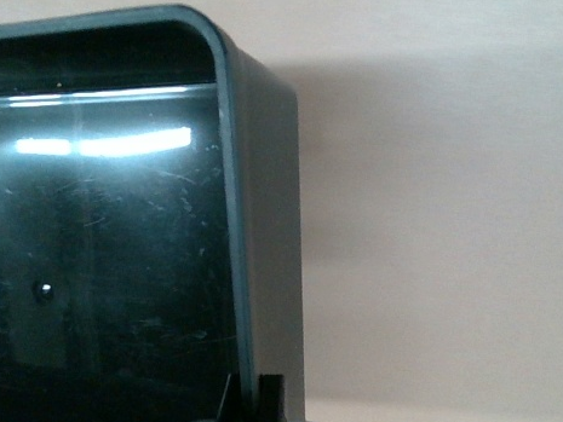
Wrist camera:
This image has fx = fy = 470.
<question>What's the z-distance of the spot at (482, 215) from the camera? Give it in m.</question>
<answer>0.316 meters</answer>
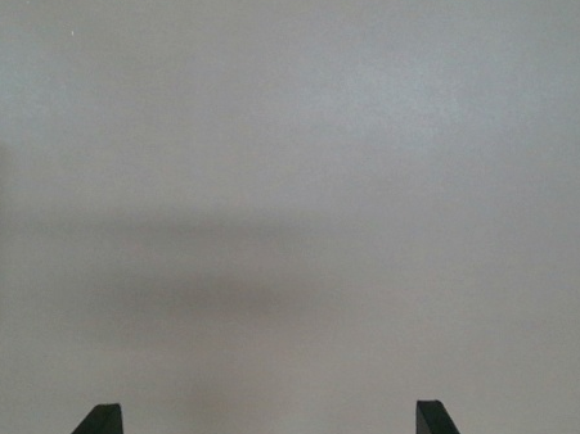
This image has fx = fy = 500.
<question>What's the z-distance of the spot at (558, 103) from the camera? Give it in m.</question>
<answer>0.613 meters</answer>
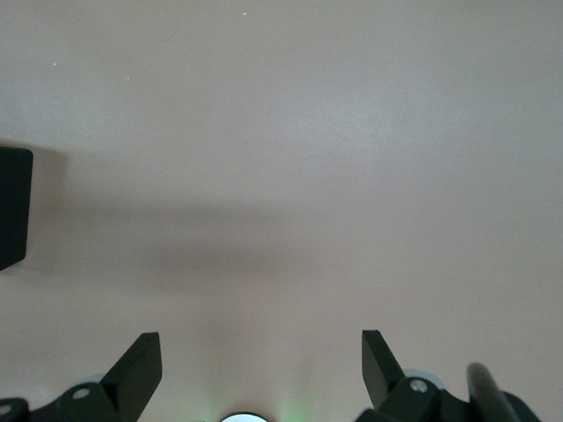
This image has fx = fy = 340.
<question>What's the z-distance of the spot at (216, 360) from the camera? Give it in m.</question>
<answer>0.713 meters</answer>
